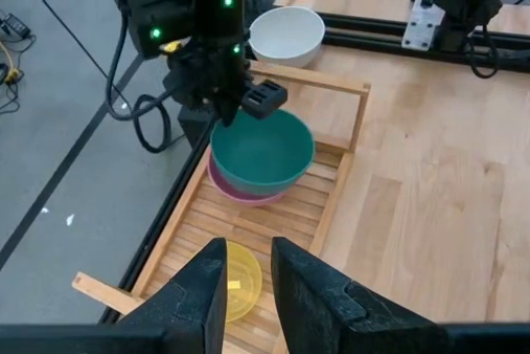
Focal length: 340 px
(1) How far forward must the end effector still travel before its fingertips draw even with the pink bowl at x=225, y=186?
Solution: 408 mm in the pointing direction.
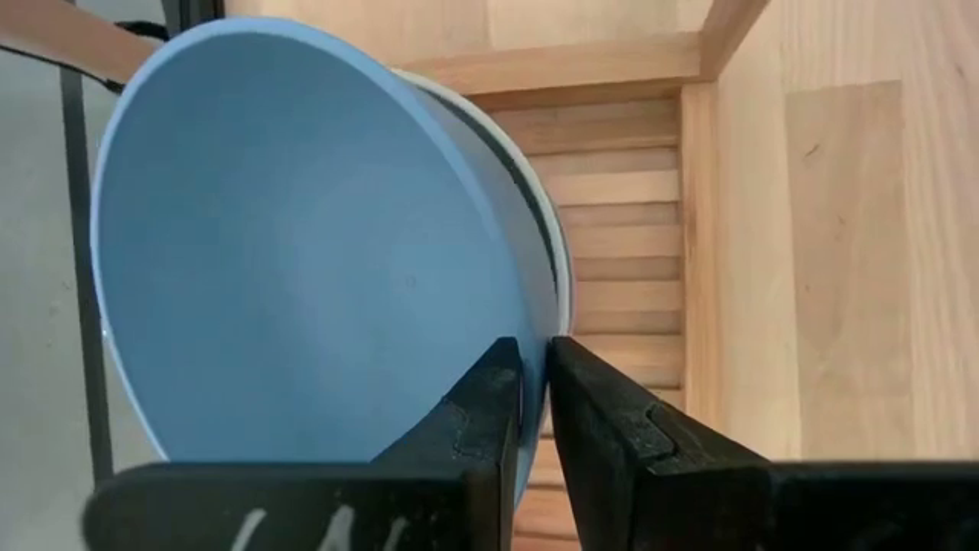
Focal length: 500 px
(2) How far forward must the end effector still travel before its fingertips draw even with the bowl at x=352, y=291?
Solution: 65 mm in the pointing direction.
